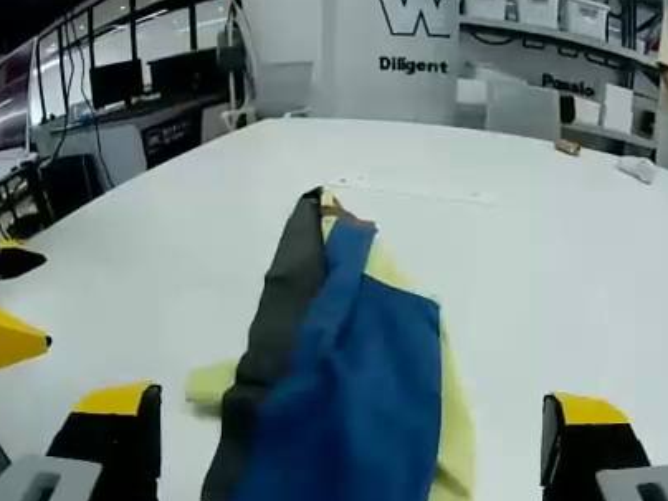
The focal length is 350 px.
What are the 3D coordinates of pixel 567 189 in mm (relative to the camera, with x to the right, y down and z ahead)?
(462, -115, 570)

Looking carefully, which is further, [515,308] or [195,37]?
[195,37]

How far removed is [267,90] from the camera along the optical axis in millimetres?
2318

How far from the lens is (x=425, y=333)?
24.9 cm

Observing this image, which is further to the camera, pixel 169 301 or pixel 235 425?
pixel 169 301

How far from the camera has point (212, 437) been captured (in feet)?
0.657

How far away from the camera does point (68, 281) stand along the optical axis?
350 mm

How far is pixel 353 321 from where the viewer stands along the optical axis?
267mm

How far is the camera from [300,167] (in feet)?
2.204

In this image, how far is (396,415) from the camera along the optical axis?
19.1 centimetres

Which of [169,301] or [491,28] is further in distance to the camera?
[491,28]

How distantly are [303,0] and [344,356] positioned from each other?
2631mm

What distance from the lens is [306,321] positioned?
272 mm

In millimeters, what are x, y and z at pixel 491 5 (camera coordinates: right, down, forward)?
(940, -1439, 1535)

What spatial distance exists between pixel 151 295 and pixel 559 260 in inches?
18.60

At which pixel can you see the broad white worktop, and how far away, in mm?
[615,252], 371 mm

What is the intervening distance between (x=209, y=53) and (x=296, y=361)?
2982 millimetres

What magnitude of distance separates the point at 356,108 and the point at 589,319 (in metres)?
2.634
